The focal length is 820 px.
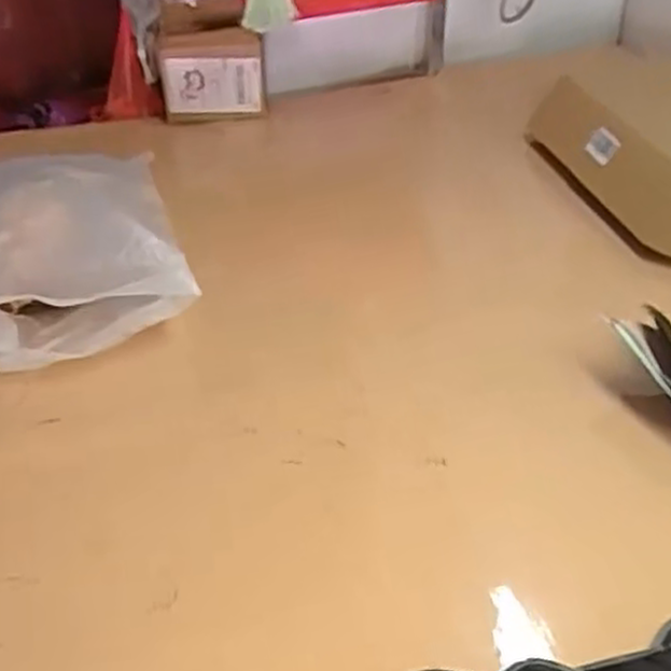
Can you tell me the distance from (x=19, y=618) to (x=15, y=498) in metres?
0.111

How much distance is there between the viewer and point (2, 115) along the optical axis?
130.9 cm

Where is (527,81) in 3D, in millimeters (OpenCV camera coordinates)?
(265, -351, 1163)

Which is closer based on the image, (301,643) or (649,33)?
(301,643)

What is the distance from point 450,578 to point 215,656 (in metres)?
0.172

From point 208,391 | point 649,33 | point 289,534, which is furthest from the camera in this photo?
point 649,33

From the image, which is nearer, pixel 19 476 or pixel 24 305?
pixel 19 476

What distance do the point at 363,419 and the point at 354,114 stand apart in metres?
0.695

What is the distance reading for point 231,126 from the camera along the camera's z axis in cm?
124.0

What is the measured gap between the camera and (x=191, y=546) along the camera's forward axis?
58.0 cm

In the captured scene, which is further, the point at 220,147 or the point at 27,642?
the point at 220,147

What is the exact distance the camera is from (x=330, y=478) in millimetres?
639

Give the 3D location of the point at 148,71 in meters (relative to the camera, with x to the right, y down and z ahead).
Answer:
(-0.271, -0.379, 1.206)

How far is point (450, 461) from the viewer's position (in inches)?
25.74

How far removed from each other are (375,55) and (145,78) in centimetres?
40.1

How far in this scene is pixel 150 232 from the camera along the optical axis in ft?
2.589

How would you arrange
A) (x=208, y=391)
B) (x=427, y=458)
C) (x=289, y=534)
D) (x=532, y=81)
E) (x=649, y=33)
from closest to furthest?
(x=289, y=534) < (x=427, y=458) < (x=208, y=391) < (x=532, y=81) < (x=649, y=33)

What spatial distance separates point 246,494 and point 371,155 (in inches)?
29.55

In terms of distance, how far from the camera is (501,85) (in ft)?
3.859

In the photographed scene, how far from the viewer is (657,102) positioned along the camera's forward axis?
1.042 meters

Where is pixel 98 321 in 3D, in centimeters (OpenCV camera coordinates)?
(-21.9, -1.3, 75.8)

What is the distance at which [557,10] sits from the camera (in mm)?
1440

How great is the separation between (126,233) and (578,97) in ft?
2.010
